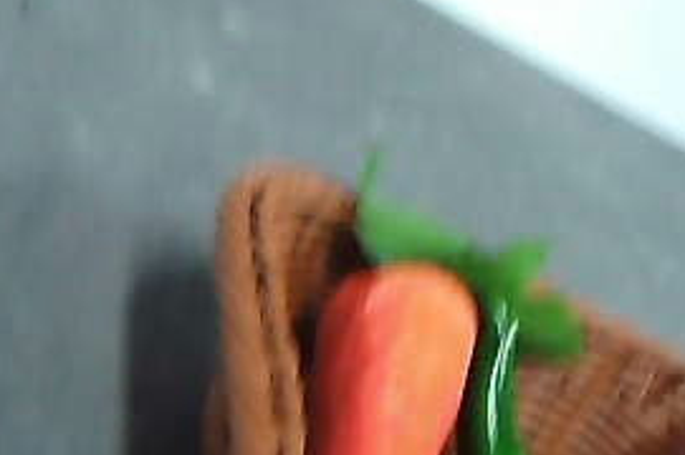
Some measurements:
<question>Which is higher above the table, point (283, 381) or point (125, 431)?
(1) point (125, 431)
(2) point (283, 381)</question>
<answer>2</answer>
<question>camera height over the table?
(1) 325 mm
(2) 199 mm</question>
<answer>2</answer>
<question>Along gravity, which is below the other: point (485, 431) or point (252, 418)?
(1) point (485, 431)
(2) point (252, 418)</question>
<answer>1</answer>
